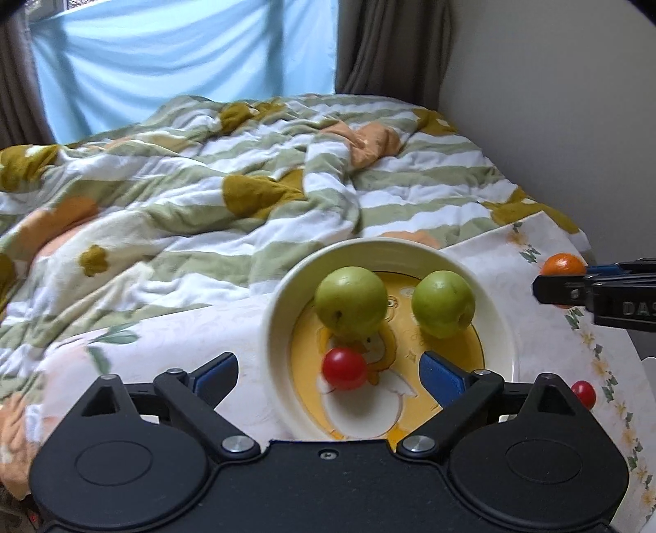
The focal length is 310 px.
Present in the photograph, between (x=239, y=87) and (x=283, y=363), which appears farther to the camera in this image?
(x=239, y=87)

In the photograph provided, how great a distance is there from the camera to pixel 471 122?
3.152 feet

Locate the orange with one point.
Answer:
[562, 264]

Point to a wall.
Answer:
(554, 82)

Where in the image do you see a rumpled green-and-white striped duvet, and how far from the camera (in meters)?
[205, 176], 0.577 meters

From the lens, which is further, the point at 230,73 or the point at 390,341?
the point at 230,73

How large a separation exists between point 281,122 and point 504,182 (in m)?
0.652

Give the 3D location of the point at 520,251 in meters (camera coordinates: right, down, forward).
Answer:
(0.239, -0.042, 0.324)

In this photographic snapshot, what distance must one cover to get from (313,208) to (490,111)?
85.4 cm

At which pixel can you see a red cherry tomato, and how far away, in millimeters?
[343,368], 200 millimeters

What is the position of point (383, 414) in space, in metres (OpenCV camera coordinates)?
(0.040, 0.092, 0.204)

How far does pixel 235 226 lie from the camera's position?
56.8 cm

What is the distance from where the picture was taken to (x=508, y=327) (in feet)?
0.721

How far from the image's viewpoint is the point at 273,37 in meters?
0.937

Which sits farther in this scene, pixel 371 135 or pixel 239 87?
pixel 239 87

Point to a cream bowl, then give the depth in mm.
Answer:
(287, 283), 231 mm

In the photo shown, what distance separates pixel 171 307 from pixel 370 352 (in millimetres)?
351

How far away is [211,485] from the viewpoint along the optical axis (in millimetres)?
47

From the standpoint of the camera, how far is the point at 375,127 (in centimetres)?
77.4

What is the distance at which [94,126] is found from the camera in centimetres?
90.3

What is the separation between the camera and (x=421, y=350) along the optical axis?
23.5cm

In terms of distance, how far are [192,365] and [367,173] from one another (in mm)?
626
